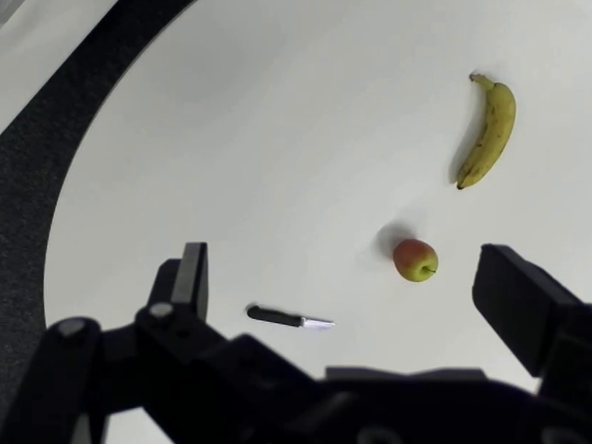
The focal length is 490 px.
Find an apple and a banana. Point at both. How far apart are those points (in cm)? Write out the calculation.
Apple: pixel (414, 255), depth ≈ 79.7 cm
Banana: pixel (485, 152), depth ≈ 77.3 cm
Difference across the image ≈ 19.3 cm
Depth difference = 79.7 - 77.3 = 2.4 cm
Distance = sqrt(difference across the image^2 + depth difference^2) = sqrt(19.3^2 + 2.4^2) = 19.4 cm
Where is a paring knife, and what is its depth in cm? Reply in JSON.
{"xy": [265, 314], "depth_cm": 83.1}
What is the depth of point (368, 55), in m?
0.694
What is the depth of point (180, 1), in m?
1.277
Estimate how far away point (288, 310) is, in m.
0.850
